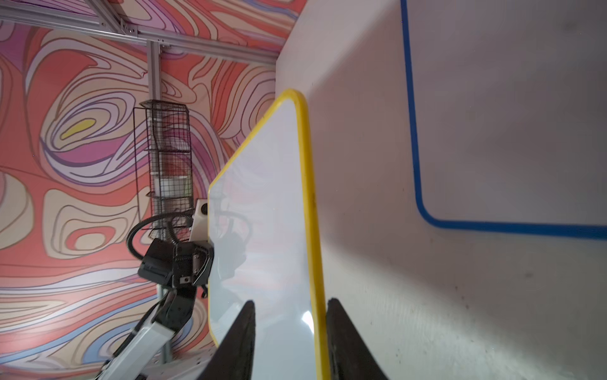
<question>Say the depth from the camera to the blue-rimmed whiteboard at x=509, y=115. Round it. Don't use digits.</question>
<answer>Five inches.</answer>
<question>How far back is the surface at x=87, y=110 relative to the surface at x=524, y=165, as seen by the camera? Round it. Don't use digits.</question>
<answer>Twenty inches.</answer>
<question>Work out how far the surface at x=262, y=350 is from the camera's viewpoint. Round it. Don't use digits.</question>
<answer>Six inches.</answer>
